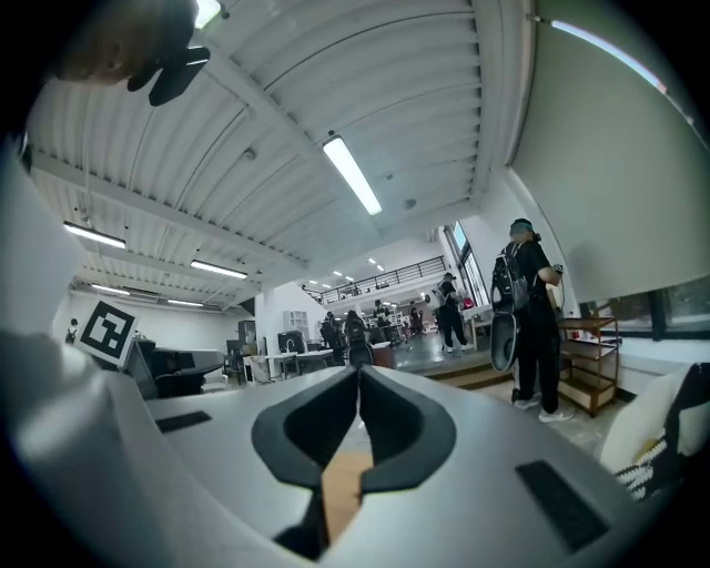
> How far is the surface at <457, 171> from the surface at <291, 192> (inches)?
91.7 inches.
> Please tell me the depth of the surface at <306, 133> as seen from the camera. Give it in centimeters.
124.3 centimeters.
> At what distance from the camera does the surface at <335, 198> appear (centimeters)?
216.6 centimeters.
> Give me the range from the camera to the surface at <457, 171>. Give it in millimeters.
1935 millimeters.
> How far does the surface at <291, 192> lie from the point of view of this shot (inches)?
74.8 inches.
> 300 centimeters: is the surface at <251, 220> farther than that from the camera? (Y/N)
N.
